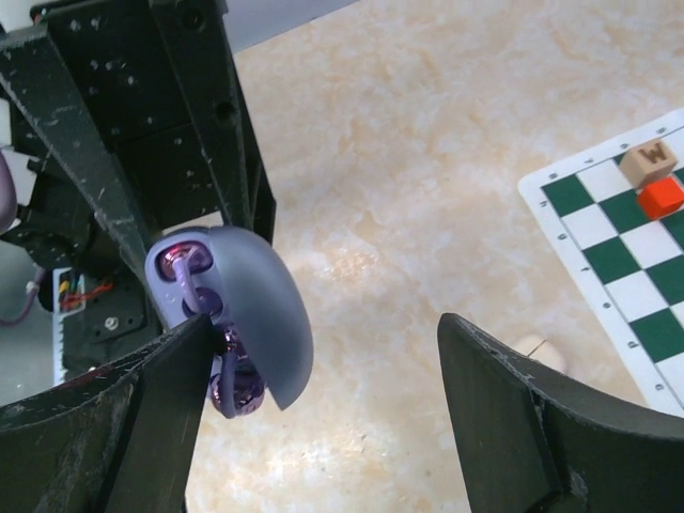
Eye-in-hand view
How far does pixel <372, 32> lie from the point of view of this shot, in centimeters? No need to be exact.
about 59 centimeters
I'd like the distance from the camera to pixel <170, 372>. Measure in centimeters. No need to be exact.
about 11 centimeters
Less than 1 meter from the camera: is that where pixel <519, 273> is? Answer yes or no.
yes
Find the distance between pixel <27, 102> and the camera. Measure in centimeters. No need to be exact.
about 15 centimeters
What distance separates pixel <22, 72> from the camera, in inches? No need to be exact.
about 6 inches
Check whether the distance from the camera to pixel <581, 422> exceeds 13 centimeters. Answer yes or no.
no
